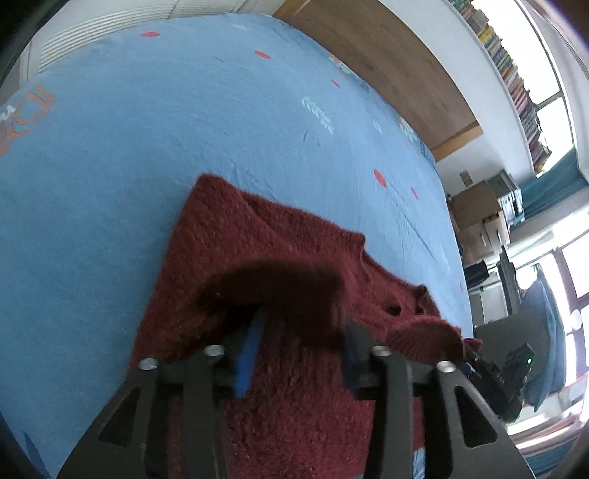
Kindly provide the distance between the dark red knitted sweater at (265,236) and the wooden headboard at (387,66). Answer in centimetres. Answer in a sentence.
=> The straight-line distance between the dark red knitted sweater at (265,236) and the wooden headboard at (387,66) is 152.3 centimetres.
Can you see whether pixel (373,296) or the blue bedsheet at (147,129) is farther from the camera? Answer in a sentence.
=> Of the two, pixel (373,296) and the blue bedsheet at (147,129), the farther is pixel (373,296).
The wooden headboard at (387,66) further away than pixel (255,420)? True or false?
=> True
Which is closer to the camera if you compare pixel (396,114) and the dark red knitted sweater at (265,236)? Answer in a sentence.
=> In the depth comparison of pixel (396,114) and the dark red knitted sweater at (265,236), the closer one is the dark red knitted sweater at (265,236).
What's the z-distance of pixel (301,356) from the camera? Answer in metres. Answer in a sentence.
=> The estimated depth of pixel (301,356) from the camera is 0.135 metres.
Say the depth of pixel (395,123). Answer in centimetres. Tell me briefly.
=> Pixel (395,123) has a depth from the camera of 94.1 centimetres.
